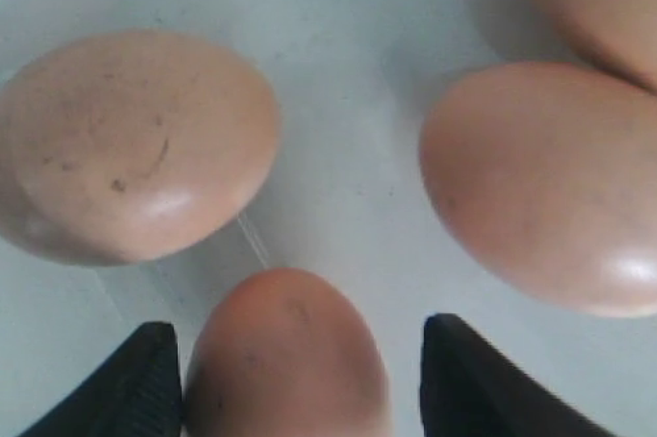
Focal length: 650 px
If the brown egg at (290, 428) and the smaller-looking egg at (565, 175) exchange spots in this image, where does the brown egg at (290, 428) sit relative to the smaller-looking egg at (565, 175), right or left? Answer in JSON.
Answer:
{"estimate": "right"}
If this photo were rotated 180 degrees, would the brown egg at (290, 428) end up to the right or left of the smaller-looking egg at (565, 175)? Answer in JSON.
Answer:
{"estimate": "right"}
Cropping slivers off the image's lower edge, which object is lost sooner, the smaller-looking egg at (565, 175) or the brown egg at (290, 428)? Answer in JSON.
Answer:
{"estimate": "the brown egg"}
